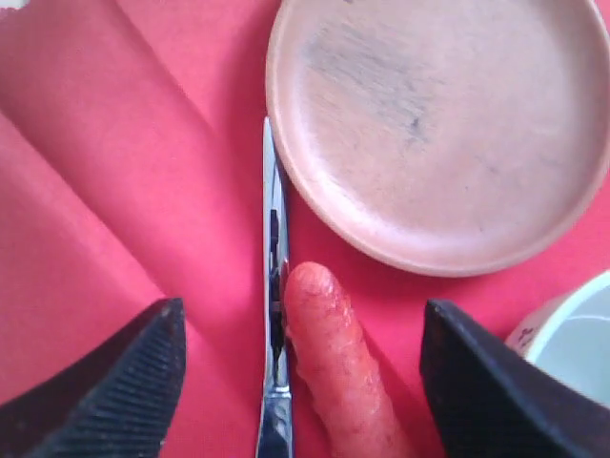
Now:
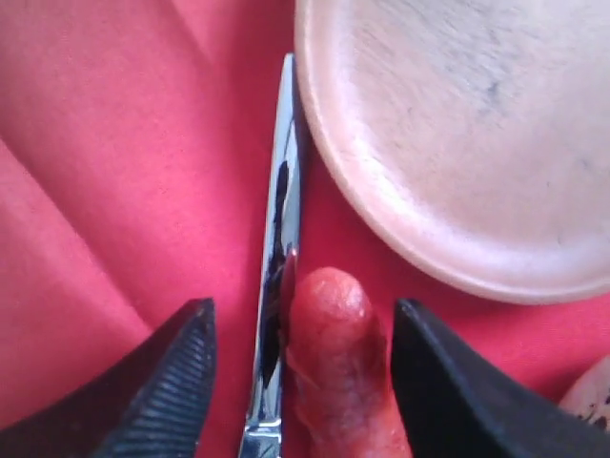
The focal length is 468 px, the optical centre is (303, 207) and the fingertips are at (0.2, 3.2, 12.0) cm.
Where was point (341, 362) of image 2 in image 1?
[320, 326]
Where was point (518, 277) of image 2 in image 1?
[450, 257]
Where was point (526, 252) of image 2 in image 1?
[455, 239]
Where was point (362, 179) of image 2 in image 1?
[326, 198]
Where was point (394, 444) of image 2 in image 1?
[367, 386]
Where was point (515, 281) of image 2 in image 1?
[447, 261]
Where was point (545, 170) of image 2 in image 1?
[462, 178]
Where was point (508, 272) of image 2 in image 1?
[442, 255]
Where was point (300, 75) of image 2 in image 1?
[274, 132]
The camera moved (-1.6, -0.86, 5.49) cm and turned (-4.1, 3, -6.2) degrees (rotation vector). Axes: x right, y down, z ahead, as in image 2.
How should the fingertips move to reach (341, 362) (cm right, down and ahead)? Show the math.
Same point in image 1: (320, 326)
Lens distortion: small
With the camera's turn undone = (320, 326) rotated by (4.1, -3, 6.2) degrees = (284, 291)
Disparity in y = 291 - 362 = -71 px
Pixels from centre = 291 - 207 = 84 px
Depth = (focal length * move down - pixels from centre * move ahead) / disparity = (468 * (-0.86) - 84 * 5.49) / (-71) = (-402.48 - 461.16) / (-71) = -863.64 / (-71) = 12.2 cm
Right of the camera = (x - centre x) * depth / focal length = (341 - 303) * 12.2 / 468 = 1.0 cm
Down from the camera = (y - centre y) * depth / focal length = (362 - 207) * 12.2 / 468 = 4.0 cm
From the fingertips = (right, down, depth) - fingertips = (1.0, 4.0, 12.2) - (0.2, 3.2, 12.0) = (0.8, 0.8, 0.2) cm
Between the fingers? yes
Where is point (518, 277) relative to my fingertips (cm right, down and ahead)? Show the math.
Same point in image 1: (450, 257)
Lens distortion: small
With the camera's turn undone = (450, 257) rotated by (4.1, -3, 6.2) degrees = (418, 237)
Disparity in x = 418 - 518 = -100 px
Pixels from centre = 418 - 303 = 115 px
Depth = (focal length * move right - pixels from centre * move ahead) / disparity = (468 * (-1.6) - 115 * 5.49) / (-100) = (-748.8 - 631.35) / (-100) = -1380.15 / (-100) = 13.8 cm
Right of the camera = (x - centre x) * depth / focal length = (518 - 303) * 13.8 / 468 = 6.3 cm
Down from the camera = (y - centre y) * depth / focal length = (277 - 207) * 13.8 / 468 = 2.1 cm
From the fingertips = (right, down, depth) - fingertips = (6.3, 2.1, 13.8) - (0.2, 3.2, 12.0) = (6.1, -1.1, 1.8) cm
Between the fingers? no
